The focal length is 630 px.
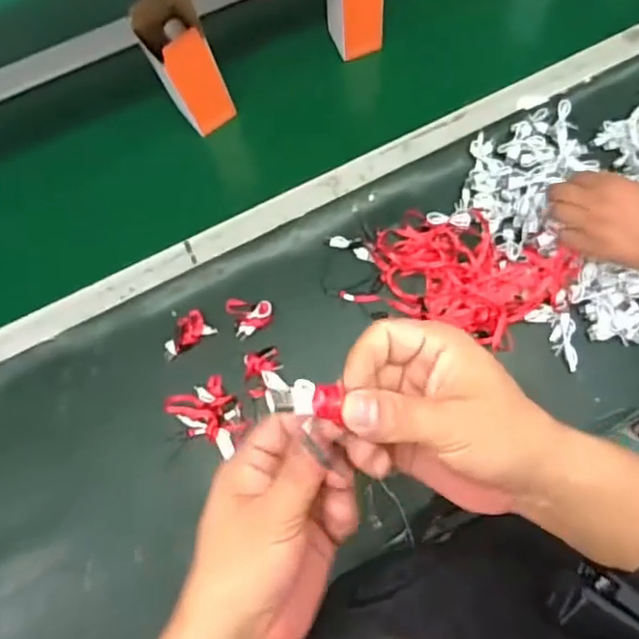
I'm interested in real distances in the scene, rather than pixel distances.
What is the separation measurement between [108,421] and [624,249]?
0.60 metres

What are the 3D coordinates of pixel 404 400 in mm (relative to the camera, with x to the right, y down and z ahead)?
(44, 39, 327)

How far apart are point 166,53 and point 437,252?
38.3 centimetres

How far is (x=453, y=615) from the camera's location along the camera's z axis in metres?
0.40

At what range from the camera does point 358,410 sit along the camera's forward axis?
0.32 metres

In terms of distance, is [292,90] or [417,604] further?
[292,90]

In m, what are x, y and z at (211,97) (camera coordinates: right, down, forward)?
(-0.131, -0.274, 0.747)

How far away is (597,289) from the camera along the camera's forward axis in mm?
730

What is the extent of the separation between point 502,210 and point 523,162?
7.7cm

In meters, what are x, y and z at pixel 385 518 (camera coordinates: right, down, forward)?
(0.076, 0.214, 0.728)

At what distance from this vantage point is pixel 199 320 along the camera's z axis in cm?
77.7

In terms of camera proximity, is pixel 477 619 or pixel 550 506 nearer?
pixel 550 506

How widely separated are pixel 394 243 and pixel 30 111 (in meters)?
0.66

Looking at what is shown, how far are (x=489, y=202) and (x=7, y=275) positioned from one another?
2.923 ft

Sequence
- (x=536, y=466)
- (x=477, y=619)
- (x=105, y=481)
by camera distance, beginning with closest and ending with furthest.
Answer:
1. (x=536, y=466)
2. (x=477, y=619)
3. (x=105, y=481)

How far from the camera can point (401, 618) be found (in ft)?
1.32

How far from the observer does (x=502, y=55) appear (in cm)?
100.7

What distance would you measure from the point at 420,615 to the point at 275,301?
0.45 meters

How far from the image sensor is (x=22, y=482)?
0.77 meters

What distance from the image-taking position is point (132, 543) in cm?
74.3

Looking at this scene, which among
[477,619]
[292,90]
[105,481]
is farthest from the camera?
[292,90]

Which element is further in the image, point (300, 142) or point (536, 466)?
point (300, 142)

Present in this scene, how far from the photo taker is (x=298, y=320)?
785 millimetres
